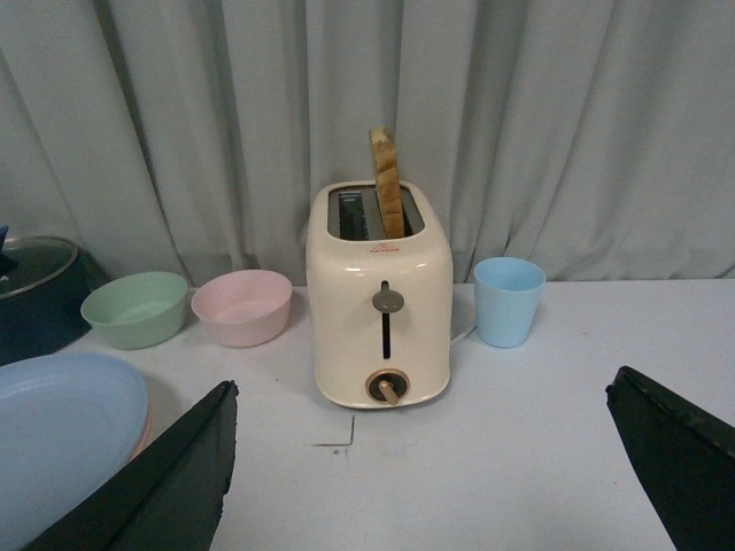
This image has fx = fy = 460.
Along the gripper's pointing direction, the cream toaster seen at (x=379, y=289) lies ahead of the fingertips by 0.239 meters.
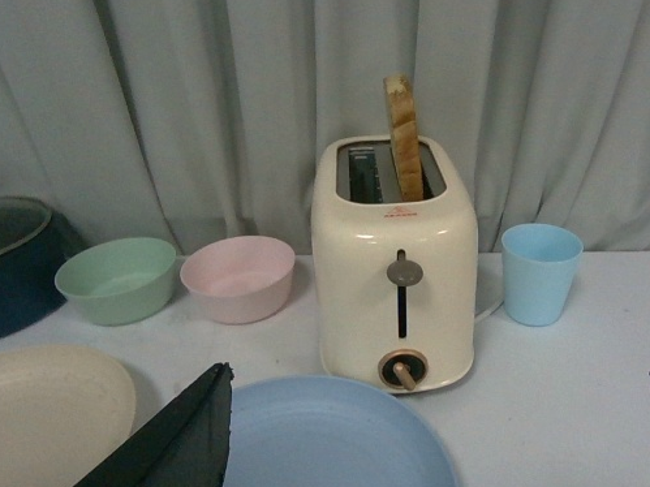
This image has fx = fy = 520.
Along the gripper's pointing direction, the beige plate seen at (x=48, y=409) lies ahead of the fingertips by 0.226 meters.
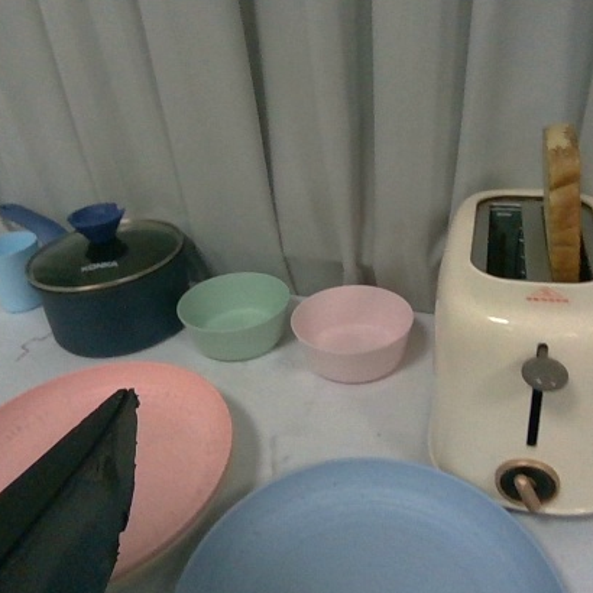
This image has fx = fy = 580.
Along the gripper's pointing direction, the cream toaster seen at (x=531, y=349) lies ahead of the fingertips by 0.189 meters.
